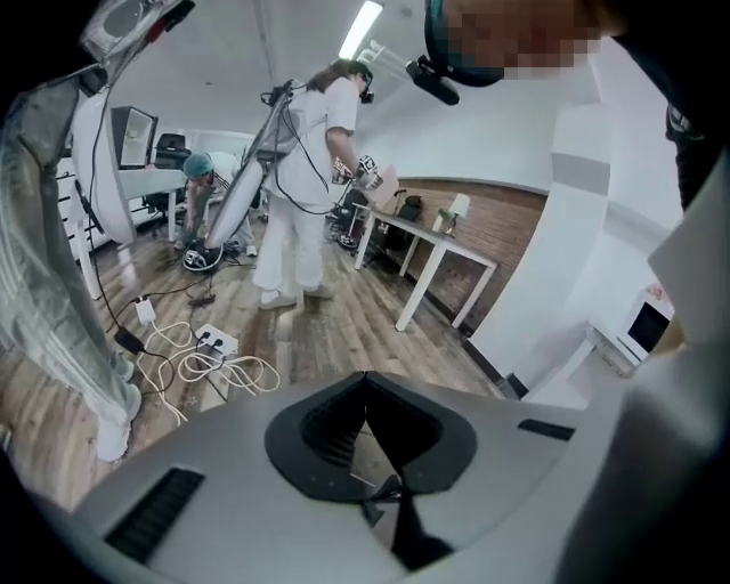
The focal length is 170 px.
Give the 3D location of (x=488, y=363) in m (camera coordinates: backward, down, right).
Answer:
(-1.064, 0.559, 0.951)

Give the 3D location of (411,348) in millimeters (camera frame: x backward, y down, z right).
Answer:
(-1126, 410, 337)

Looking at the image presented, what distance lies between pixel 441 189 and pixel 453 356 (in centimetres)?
194.9

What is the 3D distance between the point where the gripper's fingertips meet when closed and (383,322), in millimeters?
1224

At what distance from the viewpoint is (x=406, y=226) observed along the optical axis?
4.188 ft

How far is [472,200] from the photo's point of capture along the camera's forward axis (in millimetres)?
1506

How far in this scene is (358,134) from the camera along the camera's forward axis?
158.61 inches

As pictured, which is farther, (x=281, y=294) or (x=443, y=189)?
(x=443, y=189)

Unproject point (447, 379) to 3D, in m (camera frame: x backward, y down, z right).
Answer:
(-0.947, 0.570, 0.539)

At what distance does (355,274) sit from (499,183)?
1.744 meters

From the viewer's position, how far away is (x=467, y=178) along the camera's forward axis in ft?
4.760

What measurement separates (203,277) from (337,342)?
3.743ft

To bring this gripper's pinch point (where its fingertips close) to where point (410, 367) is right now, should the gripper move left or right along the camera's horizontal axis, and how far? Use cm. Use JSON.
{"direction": "right", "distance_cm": 27.9}

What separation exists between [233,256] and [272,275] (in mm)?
988

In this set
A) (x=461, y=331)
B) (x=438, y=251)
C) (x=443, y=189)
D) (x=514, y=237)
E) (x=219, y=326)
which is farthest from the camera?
(x=443, y=189)

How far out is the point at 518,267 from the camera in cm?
97.5

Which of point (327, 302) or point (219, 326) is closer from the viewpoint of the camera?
point (219, 326)

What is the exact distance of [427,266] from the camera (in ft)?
3.450

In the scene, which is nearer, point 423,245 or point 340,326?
point 340,326

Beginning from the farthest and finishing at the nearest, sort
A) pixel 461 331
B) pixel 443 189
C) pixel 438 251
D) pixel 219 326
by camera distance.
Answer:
pixel 443 189 > pixel 461 331 > pixel 438 251 > pixel 219 326

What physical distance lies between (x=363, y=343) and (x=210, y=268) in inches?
54.38

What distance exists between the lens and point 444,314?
5.719 feet

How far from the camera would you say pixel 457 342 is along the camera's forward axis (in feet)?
4.433

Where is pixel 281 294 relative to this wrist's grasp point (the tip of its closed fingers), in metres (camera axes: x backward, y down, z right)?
(-0.958, -0.016, -0.541)

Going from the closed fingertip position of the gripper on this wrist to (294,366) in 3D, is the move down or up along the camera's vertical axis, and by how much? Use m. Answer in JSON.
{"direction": "down", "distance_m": 0.317}

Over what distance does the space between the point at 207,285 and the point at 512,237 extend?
242.2cm

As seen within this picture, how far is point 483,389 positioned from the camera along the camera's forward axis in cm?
92.4
